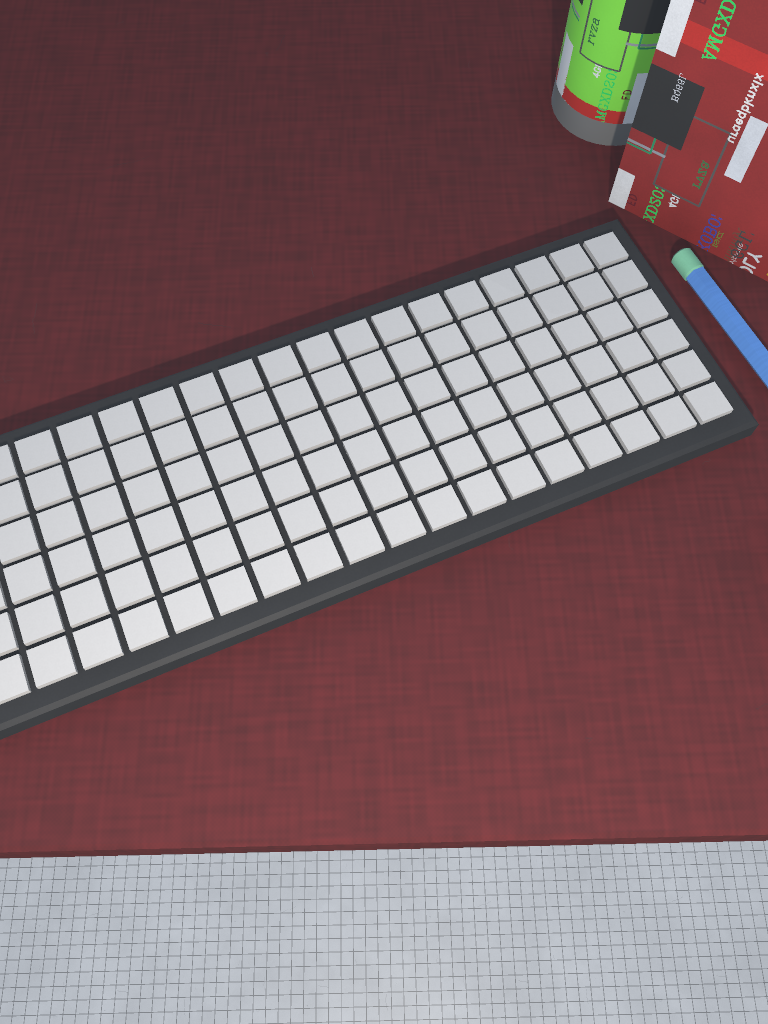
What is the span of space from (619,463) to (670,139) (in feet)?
0.523

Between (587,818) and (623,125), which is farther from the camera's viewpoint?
(623,125)

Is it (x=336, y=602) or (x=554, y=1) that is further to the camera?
(x=554, y=1)

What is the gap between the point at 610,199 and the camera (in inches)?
19.33

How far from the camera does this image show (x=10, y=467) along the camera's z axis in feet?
1.335

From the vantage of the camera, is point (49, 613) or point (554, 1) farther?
point (554, 1)

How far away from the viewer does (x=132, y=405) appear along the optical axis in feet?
1.379

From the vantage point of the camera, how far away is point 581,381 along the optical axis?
43.0cm

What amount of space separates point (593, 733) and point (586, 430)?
0.436ft

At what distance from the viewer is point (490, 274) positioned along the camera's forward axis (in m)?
0.456

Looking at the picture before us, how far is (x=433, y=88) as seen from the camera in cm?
52.8

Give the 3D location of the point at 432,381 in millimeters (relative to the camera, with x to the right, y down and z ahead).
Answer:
(22, -59, 426)

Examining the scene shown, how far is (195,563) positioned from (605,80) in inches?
12.53

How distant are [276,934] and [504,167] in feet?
2.569

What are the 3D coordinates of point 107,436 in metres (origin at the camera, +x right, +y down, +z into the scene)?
(-0.122, -0.033, 0.414)

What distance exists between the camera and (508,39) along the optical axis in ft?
1.786

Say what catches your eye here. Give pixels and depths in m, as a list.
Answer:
- keyboard (338, 463): 0.409 m

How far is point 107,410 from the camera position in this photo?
1.375 feet
